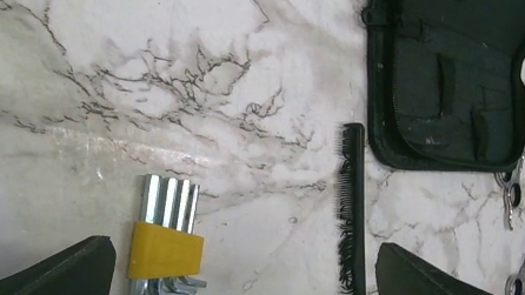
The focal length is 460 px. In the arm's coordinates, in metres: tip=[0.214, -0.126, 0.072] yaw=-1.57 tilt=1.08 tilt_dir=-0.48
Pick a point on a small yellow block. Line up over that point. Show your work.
Small yellow block: at (164, 252)
Spot straight below the gripper: (161, 244)
Gap right in the image ≈ 0.002 m
Gap up in the image ≈ -0.003 m
Image right, in the arm's axes = (cos(yaw), sin(yaw)) = (cos(-1.57), sin(-1.57)) = (0.001, -1.000)
Image up, in the arm's axes = (-sin(yaw), cos(yaw)) = (1.000, 0.001)
Move = gap right · image right + gap up · image up = 0.002 · (0.001, -1.000) + (-0.003) · (1.000, 0.001) = (-0.003, -0.002) m
Target = tip + move = (0.214, -0.126) + (-0.003, -0.002) = (0.211, -0.128) m
Distance to move = √((-0.003)² + (-0.002)²) = 0.004 m
Lined up before the move (within 0.02 m)? 0.004 < 0.02, so yes
